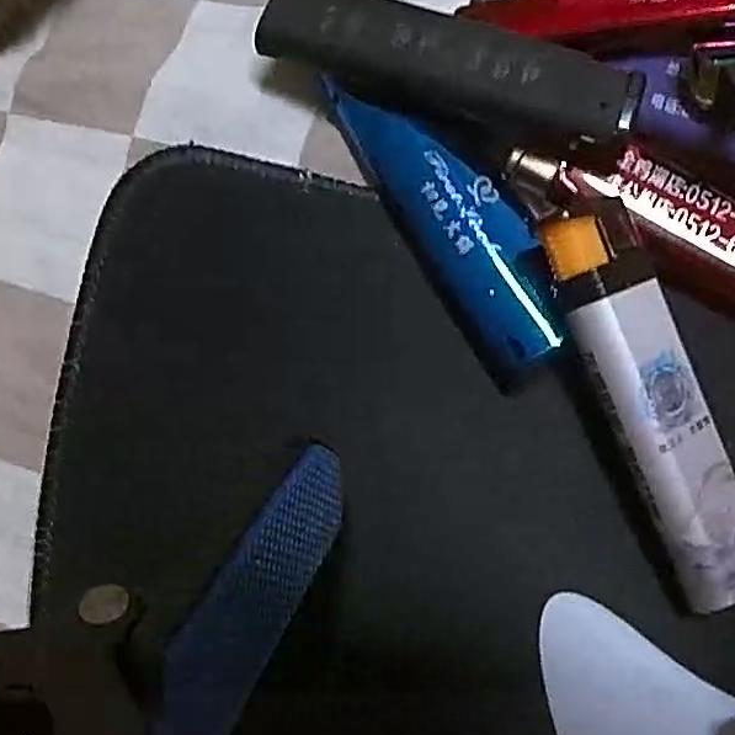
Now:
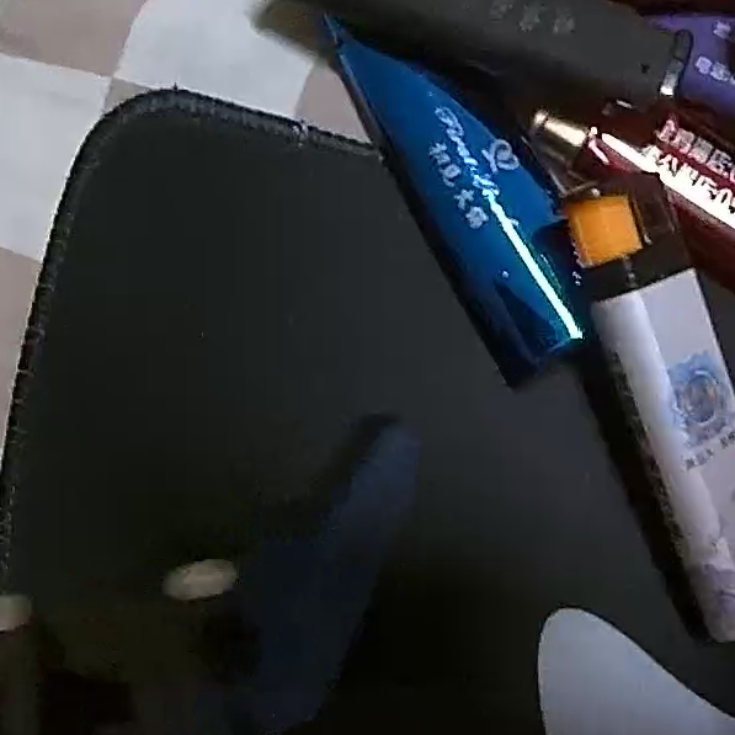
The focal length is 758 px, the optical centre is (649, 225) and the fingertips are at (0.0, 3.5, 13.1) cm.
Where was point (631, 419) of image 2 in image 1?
[608, 413]
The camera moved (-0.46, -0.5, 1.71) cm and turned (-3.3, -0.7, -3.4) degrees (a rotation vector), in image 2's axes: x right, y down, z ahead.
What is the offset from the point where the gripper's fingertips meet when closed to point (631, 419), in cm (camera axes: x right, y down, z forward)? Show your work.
Same point in image 1: (608, 413)
Lens distortion: small
With the camera's turn undone = (608, 413) rotated by (3.3, 0.7, 3.4) degrees = (608, 365)
Shift in y = 365 - 419 = -54 px
Pixels from centre = 365 - 225 = 140 px
Depth = (focal length · move down - pixels from centre · move ahead) / shift = (758 · (-0.5) - 140 · 1.71) / (-54) = (-379 - 239.4) / (-54) = -618.4 / (-54) = 11.5 cm
Right of the camera = (x - centre x) · depth / focal length = (631 - 649) · 11.5 / 758 = -0.3 cm
Down from the camera = (y - centre y) · depth / focal length = (419 - 225) · 11.5 / 758 = 2.9 cm
From the fingertips = (right, down, depth) - fingertips = (-0.3, 2.9, 11.5) - (0.0, 3.5, 13.1) = (-0.3, -0.6, -1.6) cm
Is that point where the fingertips would close? yes
